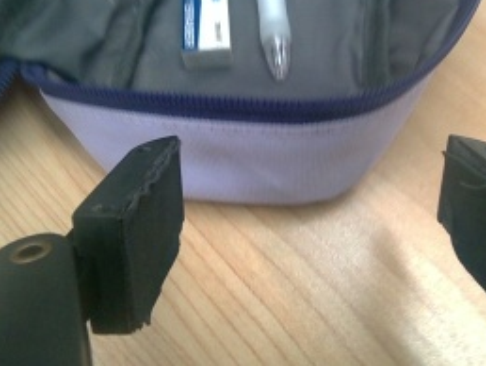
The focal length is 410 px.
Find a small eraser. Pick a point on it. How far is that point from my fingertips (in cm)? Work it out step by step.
Where the fingertips would meet: at (308, 163), depth ~ 11.2 cm
Small eraser: at (206, 2), depth ~ 15.6 cm
Ahead = object depth - fingertip depth = 15.6 - 11.2 = 4.4 cm
Right of the fingertips ~ -3.5 cm
Down from the fingertips ~ -5.8 cm
Straight-line distance = sqrt(ahead**2 + right**2 + down**2) = sqrt(4.4**2 + (-3.5)**2 + (-5.8)**2) = 8.1 cm
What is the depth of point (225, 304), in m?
0.124
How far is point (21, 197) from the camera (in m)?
0.141
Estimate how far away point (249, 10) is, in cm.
16.5
